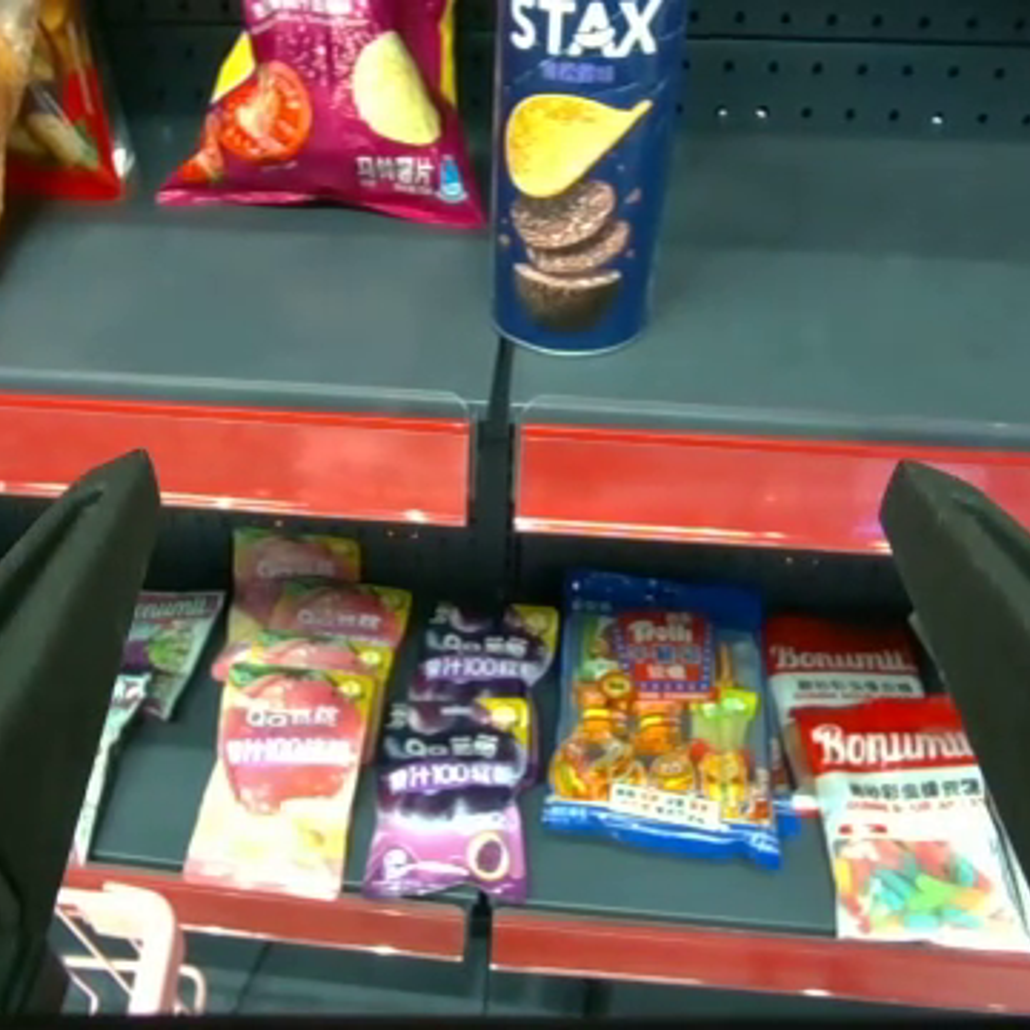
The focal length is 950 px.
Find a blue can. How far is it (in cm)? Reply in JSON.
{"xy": [587, 52], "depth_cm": 30.8}
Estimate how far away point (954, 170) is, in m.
0.527
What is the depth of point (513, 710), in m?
0.717
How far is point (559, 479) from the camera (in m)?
0.350
